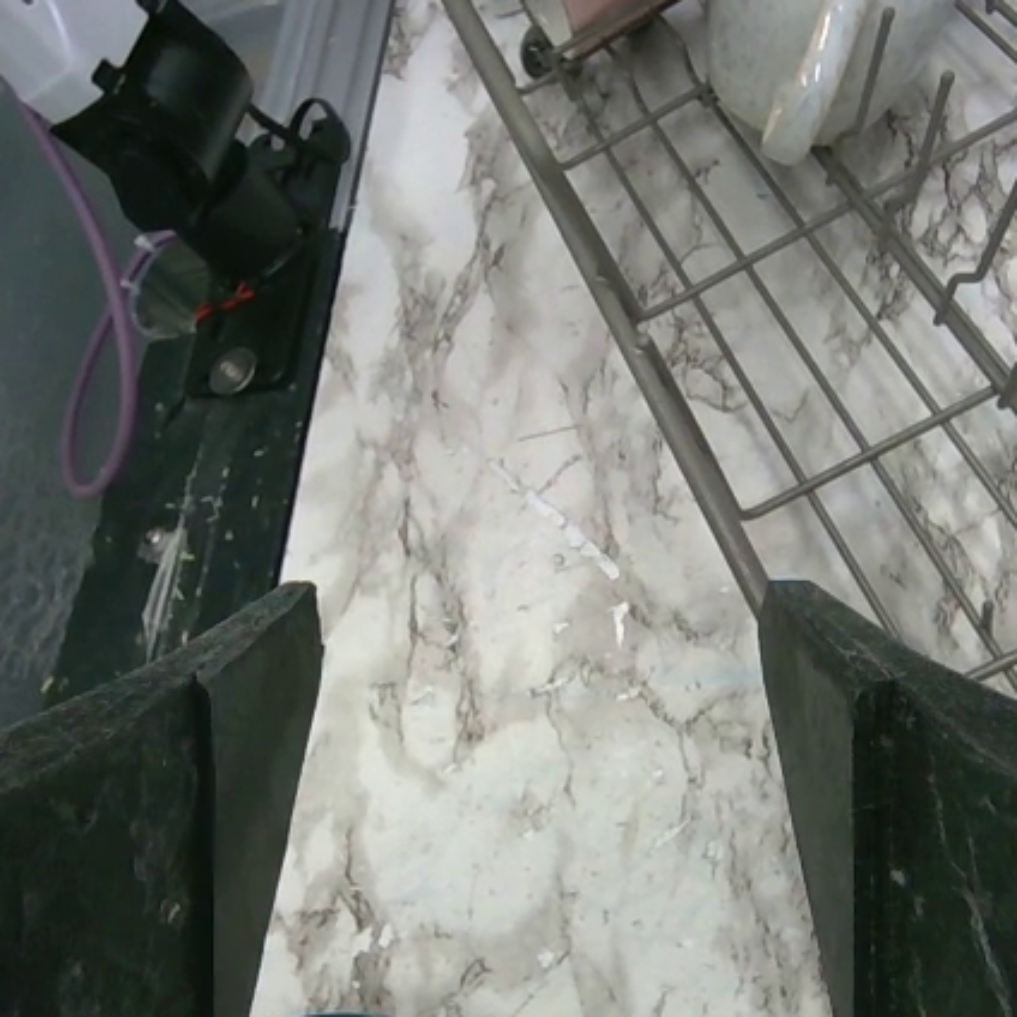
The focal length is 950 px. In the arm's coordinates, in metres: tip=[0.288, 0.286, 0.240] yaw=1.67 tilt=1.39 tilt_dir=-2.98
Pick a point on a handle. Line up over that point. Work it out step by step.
Handle: at (802, 106)
Spot straight below the gripper: (760, 814)
Offset right in the picture ≈ 0.056 m
Offset up in the picture ≈ 0.235 m
Picture right, in the arm's axes = (cos(yaw), sin(yaw)) = (cos(1.67), sin(1.67)) = (-0.099, 0.995)
Picture up, in the arm's axes = (-sin(yaw), cos(yaw)) = (-0.995, -0.099)
Move = offset right * picture right + offset up * picture up = 0.056 * (-0.099, 0.995) + 0.235 * (-0.995, -0.099) = (-0.239, 0.032) m
Target = tip + move = (0.288, 0.286) + (-0.239, 0.032) = (0.049, 0.318) m
Length of the move = sqrt((-0.239)^2 + 0.032^2) = 0.241 m
Lined up before moving (within 0.02 m)? 0.241 >= 0.02, so no
